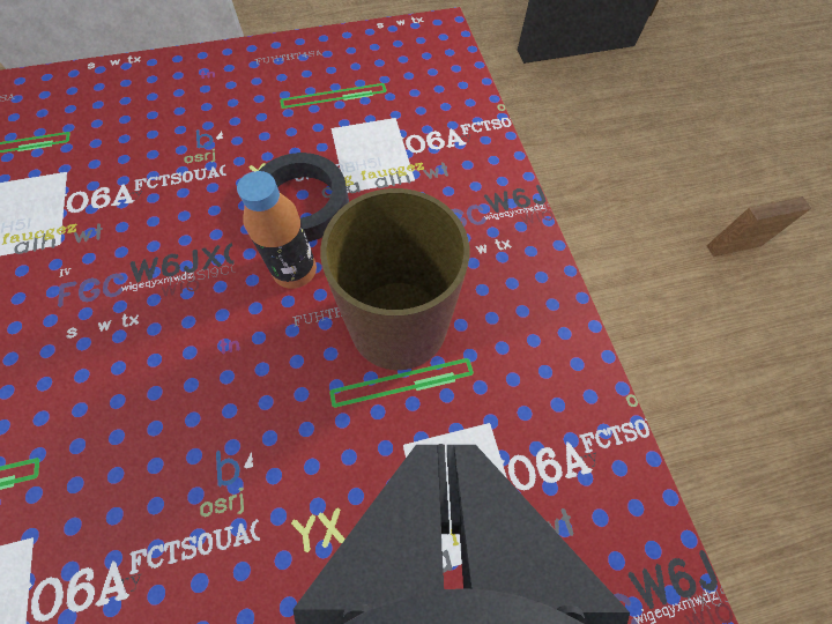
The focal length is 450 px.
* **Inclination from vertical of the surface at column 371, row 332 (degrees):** 2°
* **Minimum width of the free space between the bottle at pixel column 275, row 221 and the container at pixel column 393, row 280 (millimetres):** 52 mm
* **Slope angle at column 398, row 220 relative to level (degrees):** 88°
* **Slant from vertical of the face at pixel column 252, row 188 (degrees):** 90°
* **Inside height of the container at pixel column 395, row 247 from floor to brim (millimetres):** 138 mm
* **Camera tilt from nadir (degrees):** 24°
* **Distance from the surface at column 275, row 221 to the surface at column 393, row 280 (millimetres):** 136 mm
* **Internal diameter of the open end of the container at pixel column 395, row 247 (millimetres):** 99 mm
